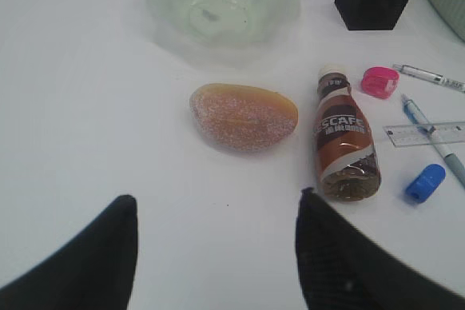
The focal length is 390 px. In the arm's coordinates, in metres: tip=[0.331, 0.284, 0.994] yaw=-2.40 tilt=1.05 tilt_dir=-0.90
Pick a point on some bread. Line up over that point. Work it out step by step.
Bread: pixel (244, 116)
Going straight down, the gripper lands: below the image
Gap right in the image ≈ 0.052 m
Gap up in the image ≈ 0.196 m
Image right, in the arm's axes = (cos(yaw), sin(yaw)) = (cos(-2.40), sin(-2.40)) = (-0.737, -0.675)
Image up, in the arm's axes = (-sin(yaw), cos(yaw)) = (0.675, -0.737)
Move = gap right × image right + gap up × image up = 0.052 × (-0.737, -0.675) + 0.196 × (0.675, -0.737) = (0.094, -0.180) m
New position = tip + move = (0.331, 0.284) + (0.094, -0.180) = (0.425, 0.104) m
Length of the move = √(0.094² + (-0.180)²) = 0.203 m
Lined up to begin with (within 0.02 m)? 0.203 ≥ 0.02, so no
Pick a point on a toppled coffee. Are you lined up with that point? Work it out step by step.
Toppled coffee: pixel (343, 141)
Going straight down, the gripper lands: below the image
Gap right in the image ≈ 0.149 m
Gap up in the image ≈ 0.174 m
Image right, in the arm's axes = (cos(yaw), sin(yaw)) = (cos(-2.40), sin(-2.40)) = (-0.737, -0.675)
Image up, in the arm's axes = (-sin(yaw), cos(yaw)) = (0.675, -0.737)
Move = gap right × image right + gap up × image up = 0.149 × (-0.737, -0.675) + 0.174 × (0.675, -0.737) = (0.008, -0.229) m
New position = tip + move = (0.331, 0.284) + (0.008, -0.229) = (0.339, 0.055) m
Length of the move = √(0.008² + (-0.229)²) = 0.229 m
Lined up (within 0.02 m)? 0.229 ≥ 0.02, so no
